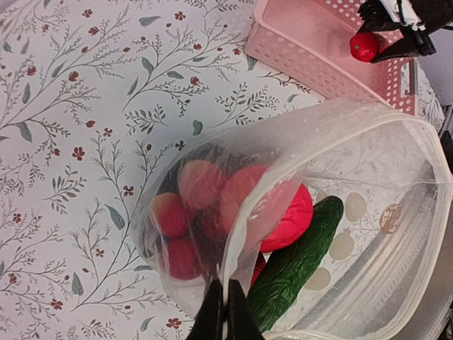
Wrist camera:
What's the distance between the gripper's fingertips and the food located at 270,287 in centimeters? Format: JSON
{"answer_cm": 6.5}
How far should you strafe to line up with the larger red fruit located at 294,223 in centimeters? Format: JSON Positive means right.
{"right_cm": 4.6}
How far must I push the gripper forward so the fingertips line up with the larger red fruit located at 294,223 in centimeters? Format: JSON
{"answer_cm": 6.0}
